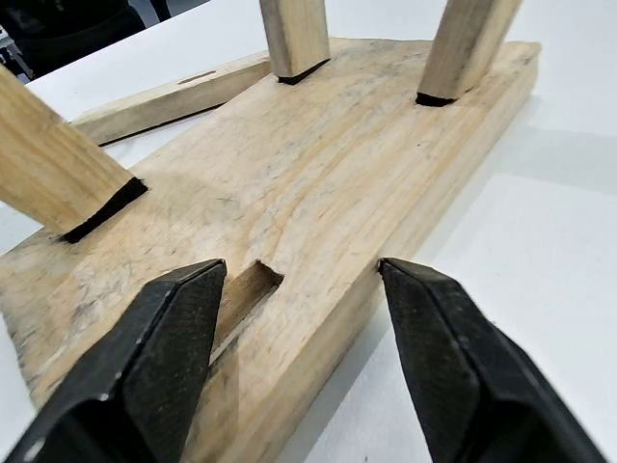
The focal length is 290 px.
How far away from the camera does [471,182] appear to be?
0.502 ft

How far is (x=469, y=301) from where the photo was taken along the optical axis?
6.5cm

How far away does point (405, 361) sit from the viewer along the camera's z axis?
0.255 ft

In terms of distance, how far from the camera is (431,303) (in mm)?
66

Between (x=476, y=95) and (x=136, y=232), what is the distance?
176mm

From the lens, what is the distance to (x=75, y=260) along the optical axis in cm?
12.7

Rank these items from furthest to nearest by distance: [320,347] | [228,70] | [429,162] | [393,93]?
[228,70] > [393,93] > [429,162] > [320,347]

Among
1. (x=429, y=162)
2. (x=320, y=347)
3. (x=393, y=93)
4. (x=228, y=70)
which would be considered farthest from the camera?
(x=228, y=70)

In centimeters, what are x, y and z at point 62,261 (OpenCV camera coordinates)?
(-10.7, 0.5, 12.9)

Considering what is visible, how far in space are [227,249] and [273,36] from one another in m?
0.157

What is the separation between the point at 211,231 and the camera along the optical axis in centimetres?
12.3

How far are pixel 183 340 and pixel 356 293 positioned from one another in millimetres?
54

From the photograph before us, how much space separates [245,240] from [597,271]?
14.2 centimetres

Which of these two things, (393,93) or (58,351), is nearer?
(58,351)

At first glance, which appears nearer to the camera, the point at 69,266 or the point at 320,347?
the point at 320,347

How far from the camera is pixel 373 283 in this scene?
0.105 metres

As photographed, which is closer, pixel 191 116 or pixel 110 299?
pixel 110 299

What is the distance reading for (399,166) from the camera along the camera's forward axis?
12.3cm

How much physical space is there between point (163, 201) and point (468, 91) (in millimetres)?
162

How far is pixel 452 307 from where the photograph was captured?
6.4 cm

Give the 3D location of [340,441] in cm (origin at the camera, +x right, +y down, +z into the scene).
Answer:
(1.2, 6.3, 9.7)

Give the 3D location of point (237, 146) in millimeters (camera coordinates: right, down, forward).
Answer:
(-37, -57, 161)

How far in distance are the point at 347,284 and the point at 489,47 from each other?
0.134 meters
